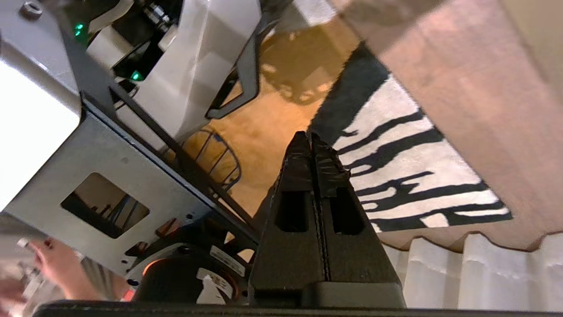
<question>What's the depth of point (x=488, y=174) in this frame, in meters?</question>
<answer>0.622 meters</answer>
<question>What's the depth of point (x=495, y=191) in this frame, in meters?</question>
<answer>0.649 meters</answer>
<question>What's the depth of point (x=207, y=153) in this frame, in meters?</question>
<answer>1.062 meters</answer>
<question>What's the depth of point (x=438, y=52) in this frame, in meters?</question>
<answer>0.484 meters</answer>
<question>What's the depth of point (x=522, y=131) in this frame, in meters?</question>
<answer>0.523 meters</answer>
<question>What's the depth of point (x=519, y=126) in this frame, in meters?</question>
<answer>0.518 meters</answer>
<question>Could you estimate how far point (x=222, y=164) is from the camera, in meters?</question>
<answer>1.078 meters</answer>
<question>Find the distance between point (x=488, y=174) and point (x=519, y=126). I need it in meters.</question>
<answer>0.142 meters</answer>
